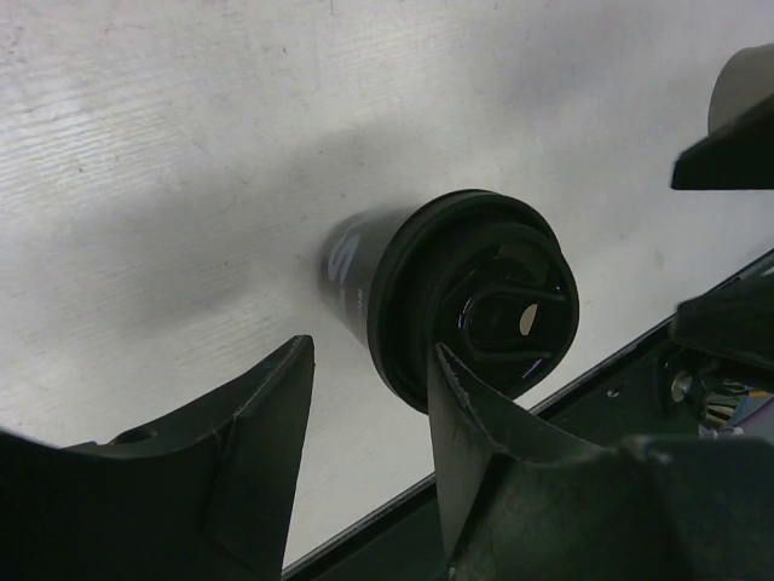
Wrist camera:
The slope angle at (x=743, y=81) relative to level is 87 deg.
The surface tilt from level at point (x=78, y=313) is 0 deg.
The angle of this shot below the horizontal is 60 deg.
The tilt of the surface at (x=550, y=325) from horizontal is 27 deg.
